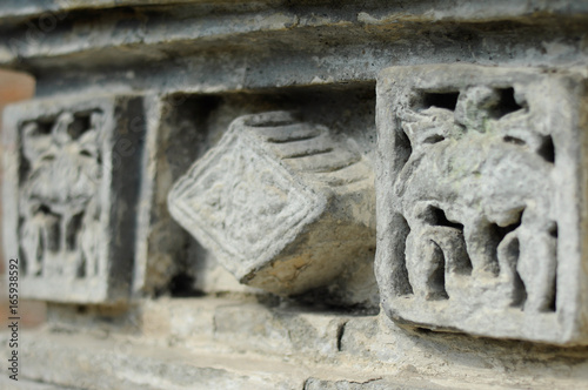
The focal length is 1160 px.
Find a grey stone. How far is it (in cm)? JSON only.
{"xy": [279, 203], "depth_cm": 118.8}
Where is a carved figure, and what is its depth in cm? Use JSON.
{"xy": [60, 196], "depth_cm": 138.4}
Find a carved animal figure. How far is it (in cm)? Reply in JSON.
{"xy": [479, 200], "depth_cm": 105.1}
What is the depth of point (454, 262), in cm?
107.6
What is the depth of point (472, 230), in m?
1.056
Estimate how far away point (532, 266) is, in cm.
102.2
